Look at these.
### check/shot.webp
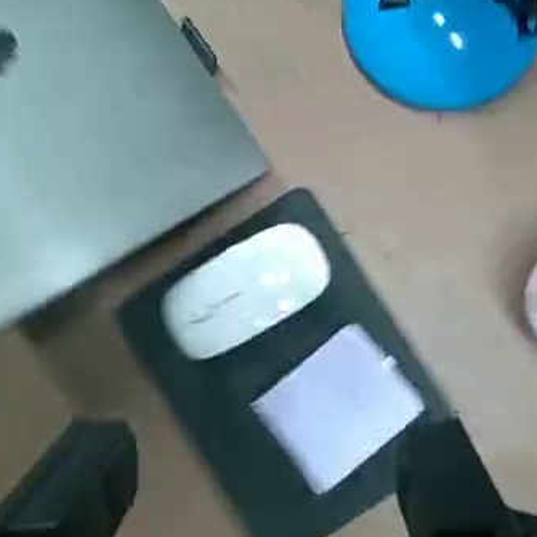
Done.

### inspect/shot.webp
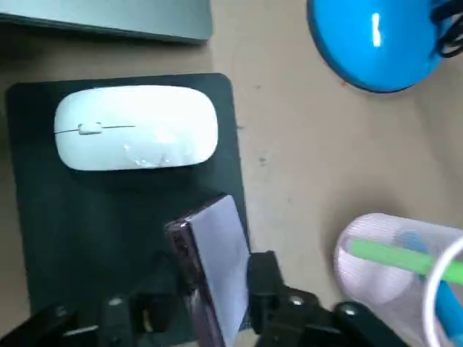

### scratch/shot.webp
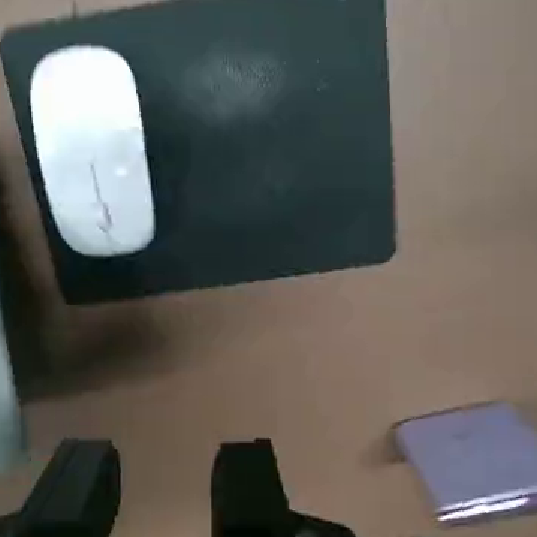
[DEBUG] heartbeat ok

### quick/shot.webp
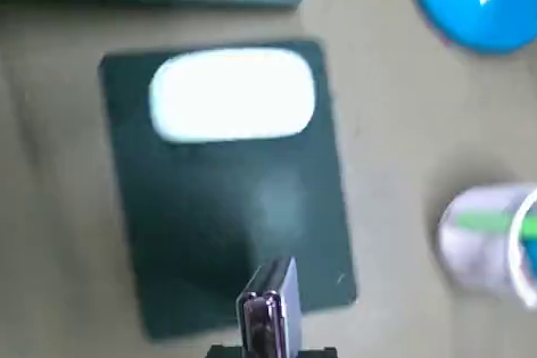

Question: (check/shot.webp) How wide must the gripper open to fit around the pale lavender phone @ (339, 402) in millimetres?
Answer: 91 mm

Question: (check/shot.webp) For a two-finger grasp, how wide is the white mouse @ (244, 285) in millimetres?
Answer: 56 mm

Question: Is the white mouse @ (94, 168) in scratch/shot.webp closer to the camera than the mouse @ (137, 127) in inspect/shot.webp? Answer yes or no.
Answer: No

